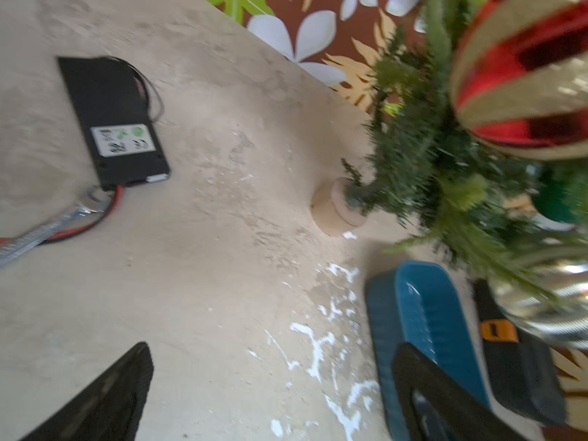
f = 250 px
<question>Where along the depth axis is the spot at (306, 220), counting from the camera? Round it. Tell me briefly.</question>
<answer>Measured from the camera, the spot at (306, 220) is 15 inches away.</answer>
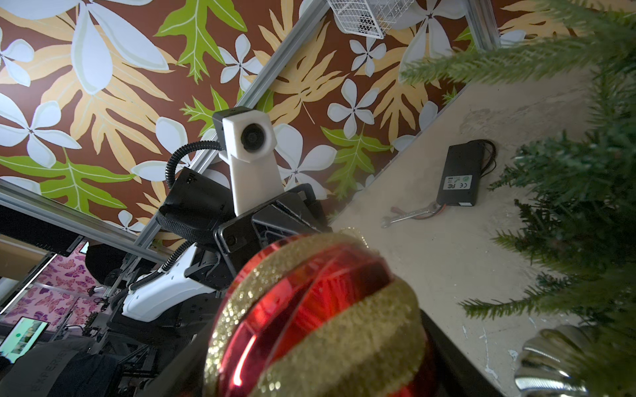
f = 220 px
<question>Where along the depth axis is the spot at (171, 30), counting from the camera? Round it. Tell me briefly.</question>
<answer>Measured from the camera, the spot at (171, 30) is 17 inches away.</answer>
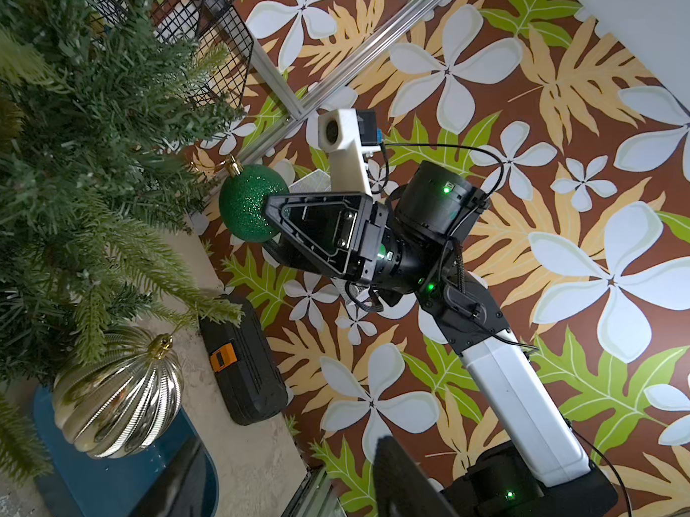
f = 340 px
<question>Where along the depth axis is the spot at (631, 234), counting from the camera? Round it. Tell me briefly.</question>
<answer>Measured from the camera, the spot at (631, 234) is 27 inches away.</answer>
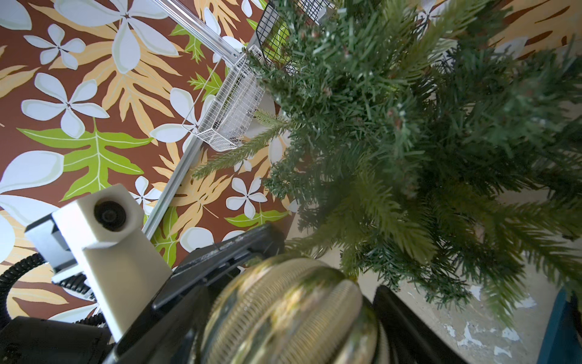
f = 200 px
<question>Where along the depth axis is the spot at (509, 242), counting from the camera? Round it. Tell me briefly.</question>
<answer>Measured from the camera, the spot at (509, 242) is 6 inches away.</answer>
